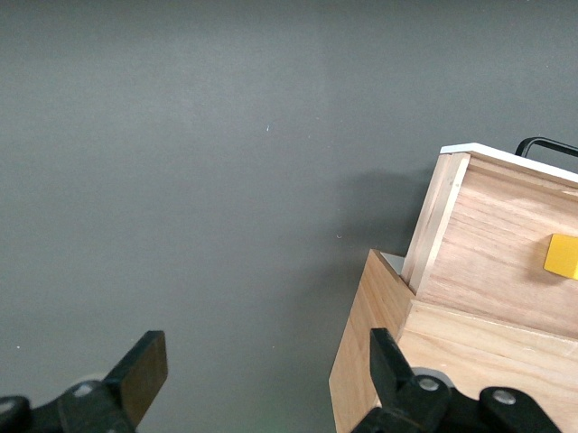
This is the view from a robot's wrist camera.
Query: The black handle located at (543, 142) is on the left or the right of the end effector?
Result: right
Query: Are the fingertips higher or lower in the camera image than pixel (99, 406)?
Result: higher
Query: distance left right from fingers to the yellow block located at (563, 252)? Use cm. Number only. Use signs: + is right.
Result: 34.1
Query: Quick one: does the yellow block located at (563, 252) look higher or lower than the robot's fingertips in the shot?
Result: higher
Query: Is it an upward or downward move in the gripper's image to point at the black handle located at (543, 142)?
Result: up
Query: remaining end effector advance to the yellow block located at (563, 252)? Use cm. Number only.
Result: 26.0
